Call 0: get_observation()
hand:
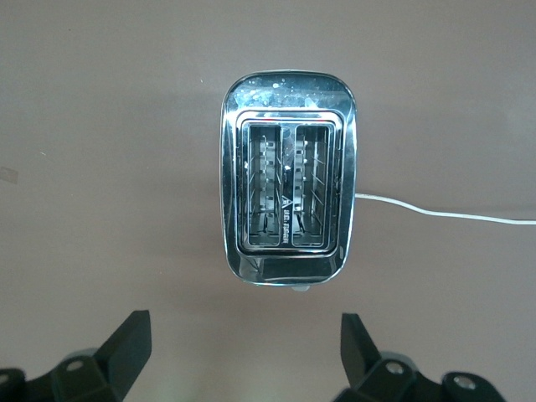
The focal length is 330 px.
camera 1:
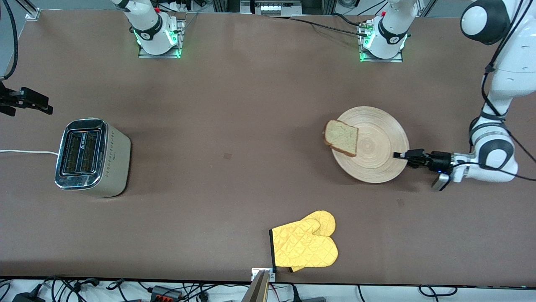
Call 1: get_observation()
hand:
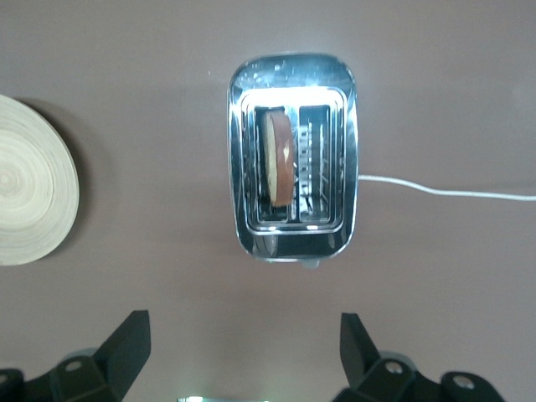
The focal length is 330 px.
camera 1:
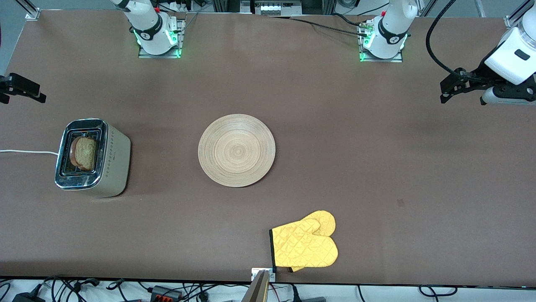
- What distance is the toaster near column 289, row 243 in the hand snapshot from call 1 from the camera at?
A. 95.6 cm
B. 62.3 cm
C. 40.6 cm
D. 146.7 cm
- C. 40.6 cm
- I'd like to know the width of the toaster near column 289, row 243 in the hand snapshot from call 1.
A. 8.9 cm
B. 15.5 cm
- B. 15.5 cm
